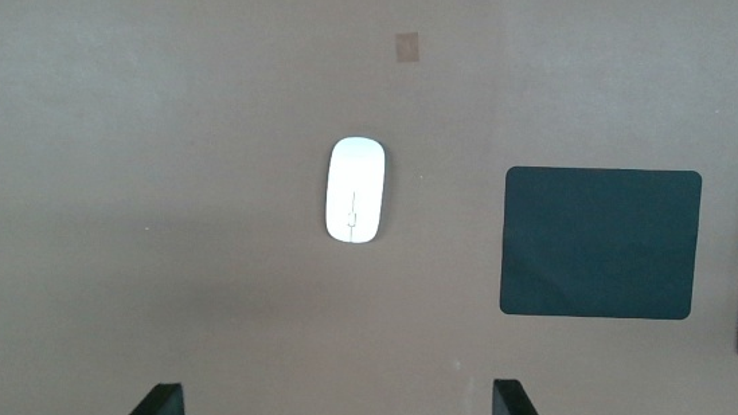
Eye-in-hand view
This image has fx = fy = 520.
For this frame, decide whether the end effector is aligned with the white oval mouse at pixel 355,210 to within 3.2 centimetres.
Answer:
Yep.
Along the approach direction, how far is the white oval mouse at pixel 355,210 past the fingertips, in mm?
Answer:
394
